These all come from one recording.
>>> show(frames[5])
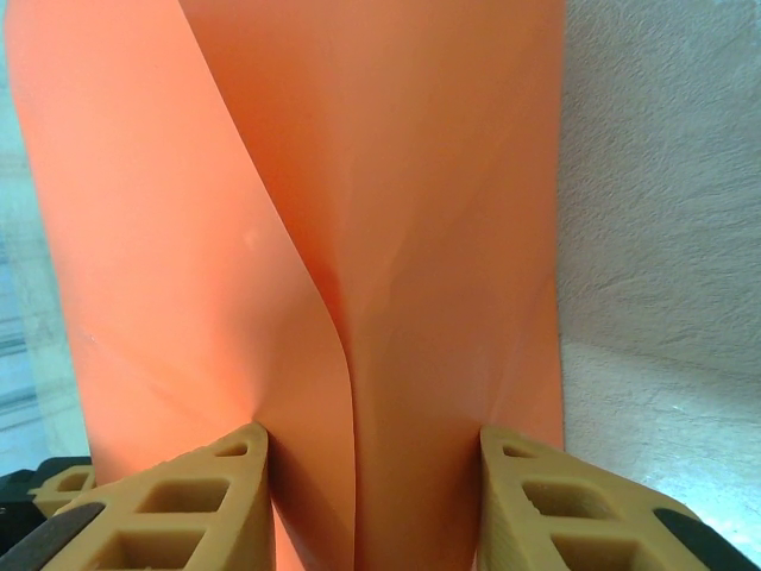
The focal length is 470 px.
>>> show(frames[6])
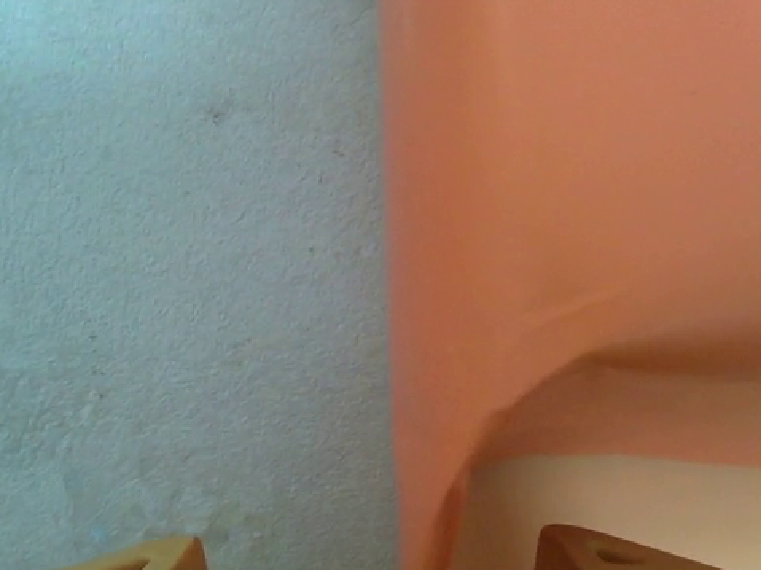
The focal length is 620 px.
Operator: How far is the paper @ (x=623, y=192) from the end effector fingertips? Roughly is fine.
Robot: 0.08 metres.
